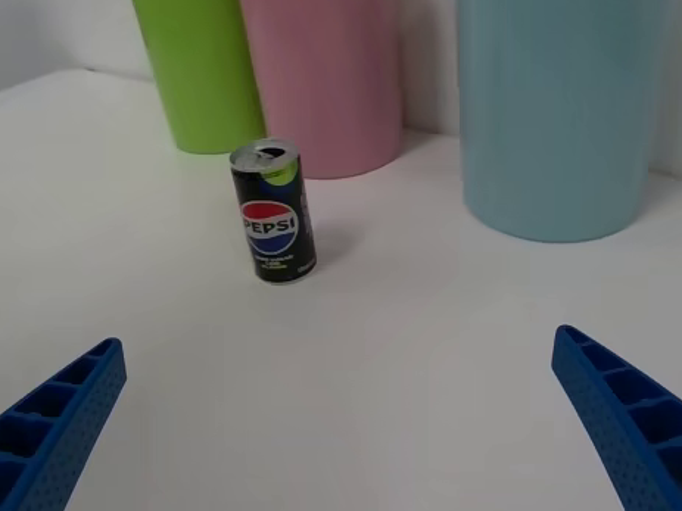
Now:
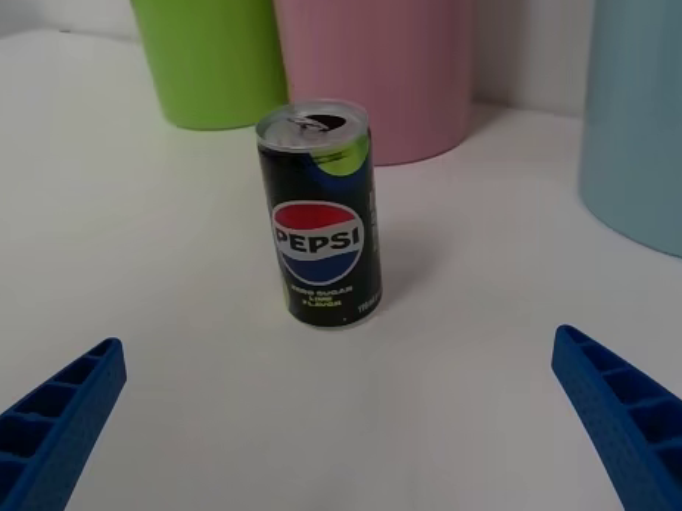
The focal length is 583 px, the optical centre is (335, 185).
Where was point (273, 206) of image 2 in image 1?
[241, 204]
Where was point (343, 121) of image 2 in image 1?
[283, 151]
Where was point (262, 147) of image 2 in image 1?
[233, 170]
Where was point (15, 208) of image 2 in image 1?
[68, 212]
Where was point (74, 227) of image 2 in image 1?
[111, 225]
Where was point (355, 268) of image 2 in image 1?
[293, 243]
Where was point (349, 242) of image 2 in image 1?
[288, 226]
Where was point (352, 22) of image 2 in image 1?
[304, 79]
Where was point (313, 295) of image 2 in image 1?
[267, 261]
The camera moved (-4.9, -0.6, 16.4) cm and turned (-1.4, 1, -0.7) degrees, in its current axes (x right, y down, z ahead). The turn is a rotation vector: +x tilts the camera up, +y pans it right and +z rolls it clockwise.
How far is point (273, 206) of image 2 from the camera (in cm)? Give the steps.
In image 1: (241, 204)
Lens distortion: small
Corrected for the turn = (241, 204) rotated by (1.4, -1, 0.7) degrees = (230, 189)
Shift in x = 230 - 273 = -43 px
Pixels from centre = 230 - 335 = -105 px
Depth = (focal length * move right - pixels from centre * move ahead) / shift = (583 * (-4.9) - (-105) * 16.4) / (-43) = (-2856.7 - (-1722)) / (-43) = -1134.7 / (-43) = 26.4 cm
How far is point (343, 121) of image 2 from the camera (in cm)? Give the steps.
In image 1: (283, 151)
Lens distortion: small
Corrected for the turn = (283, 151) rotated by (1.4, -1, 0.7) degrees = (273, 136)
Shift in x = 273 - 343 = -70 px
Pixels from centre = 273 - 335 = -62 px
Depth = (focal length * move right - pixels from centre * move ahead) / shift = (583 * (-4.9) - (-62) * 16.4) / (-70) = (-2856.7 - (-1016.8)) / (-70) = -1839.9 / (-70) = 26.3 cm
